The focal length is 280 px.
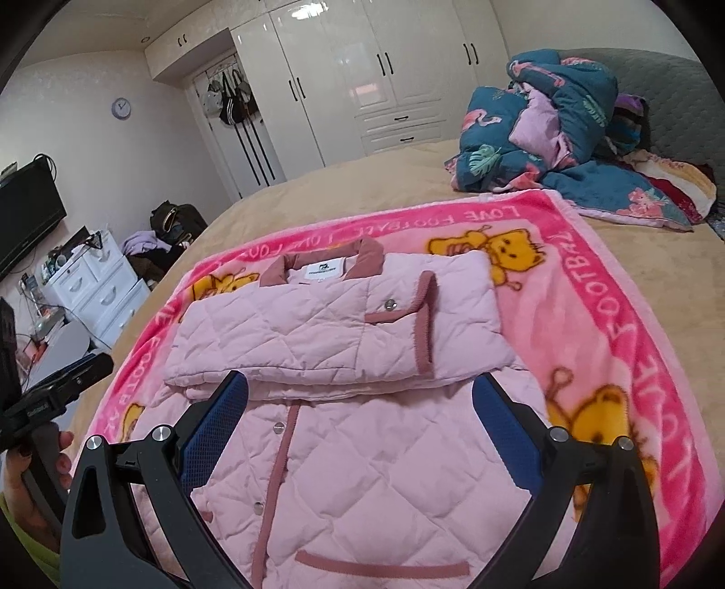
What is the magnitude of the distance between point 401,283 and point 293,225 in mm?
649

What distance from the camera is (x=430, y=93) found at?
1.933 metres

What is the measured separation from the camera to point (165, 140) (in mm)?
1982

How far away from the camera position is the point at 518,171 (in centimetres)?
60.9

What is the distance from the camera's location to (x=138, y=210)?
1.704 m

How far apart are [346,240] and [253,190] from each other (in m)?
3.087

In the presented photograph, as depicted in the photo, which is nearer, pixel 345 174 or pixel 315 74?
pixel 345 174

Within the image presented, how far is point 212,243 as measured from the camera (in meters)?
1.020

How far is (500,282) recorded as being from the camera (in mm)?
397

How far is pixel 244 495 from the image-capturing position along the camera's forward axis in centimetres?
21.7

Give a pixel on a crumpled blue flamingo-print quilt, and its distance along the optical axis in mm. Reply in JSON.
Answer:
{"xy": [543, 118], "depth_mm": 585}

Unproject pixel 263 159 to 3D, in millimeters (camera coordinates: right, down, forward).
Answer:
(-1157, -1652, 2898)

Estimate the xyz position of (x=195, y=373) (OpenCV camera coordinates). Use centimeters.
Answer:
(-22.8, 10.5, 32.7)

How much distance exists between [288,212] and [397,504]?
1.020 m

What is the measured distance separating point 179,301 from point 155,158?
2.376 m

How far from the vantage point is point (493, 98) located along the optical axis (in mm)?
708

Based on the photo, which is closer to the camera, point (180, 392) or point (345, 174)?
point (180, 392)

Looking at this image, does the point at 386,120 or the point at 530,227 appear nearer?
the point at 530,227
